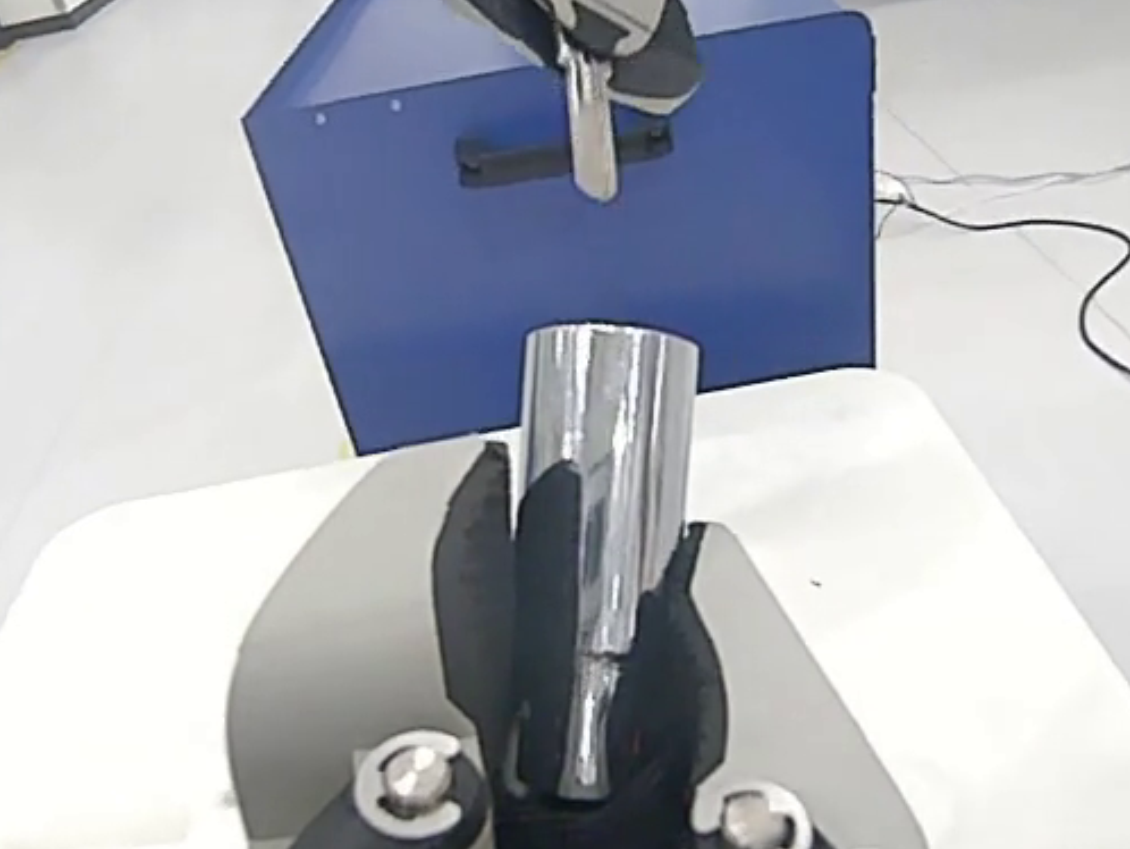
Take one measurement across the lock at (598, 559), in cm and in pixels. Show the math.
True size ≈ 5.2 cm
Endpoints: (582, 796), (614, 325)
Size in the image = √((614 - 582)² + (796 - 325)²) = 472 px
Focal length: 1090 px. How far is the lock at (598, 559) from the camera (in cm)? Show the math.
Depth = focal length · true size / size in the image = 1090 · 5.2 / 472 = 12.0 cm
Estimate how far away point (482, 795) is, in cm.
8.6
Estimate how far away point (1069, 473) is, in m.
1.602
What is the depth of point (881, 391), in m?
0.714
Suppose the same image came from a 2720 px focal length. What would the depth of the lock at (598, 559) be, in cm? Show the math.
Depth = focal length · true size / size in the image = 2720 · 5.2 / 472 = 30.0 cm
